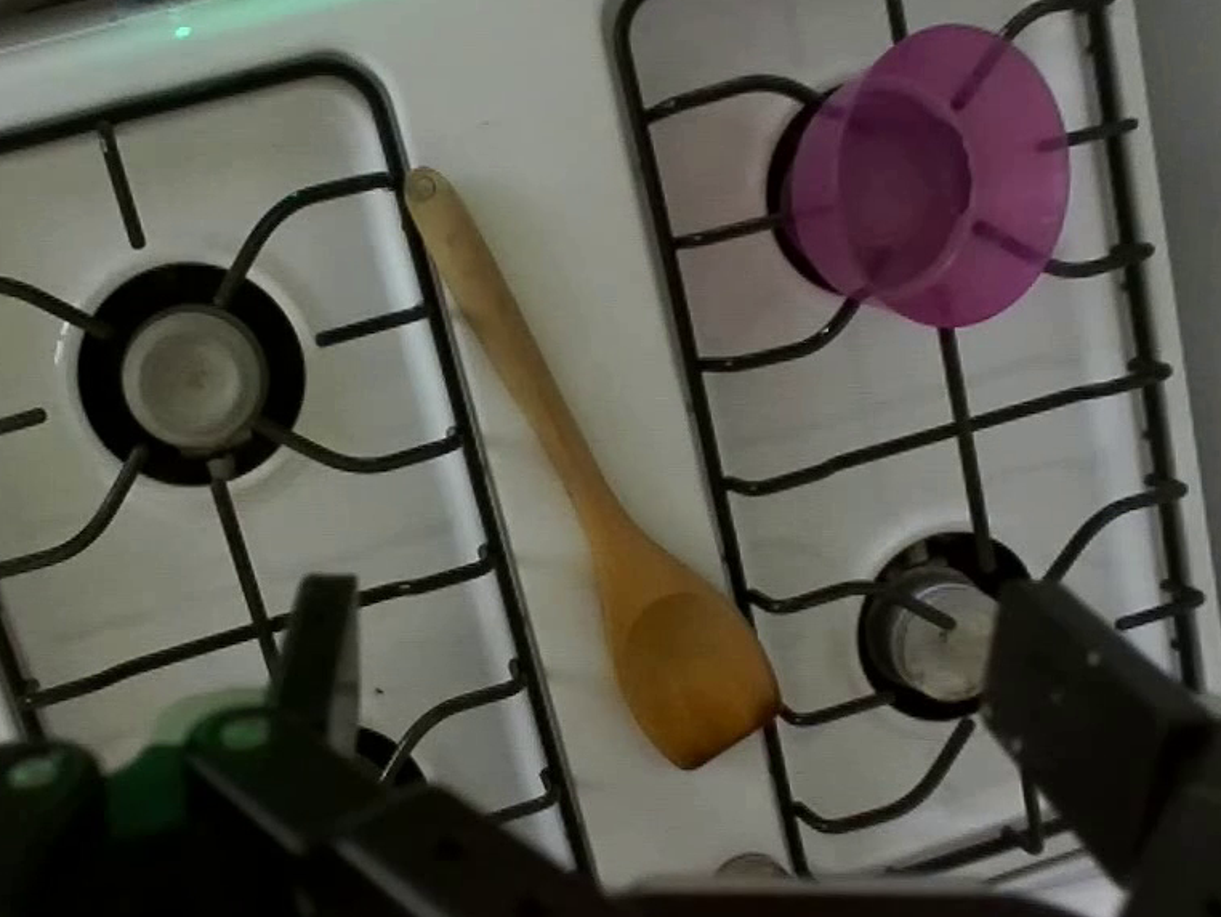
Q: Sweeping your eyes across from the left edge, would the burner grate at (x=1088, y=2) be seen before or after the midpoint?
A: after
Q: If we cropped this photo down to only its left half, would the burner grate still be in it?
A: no
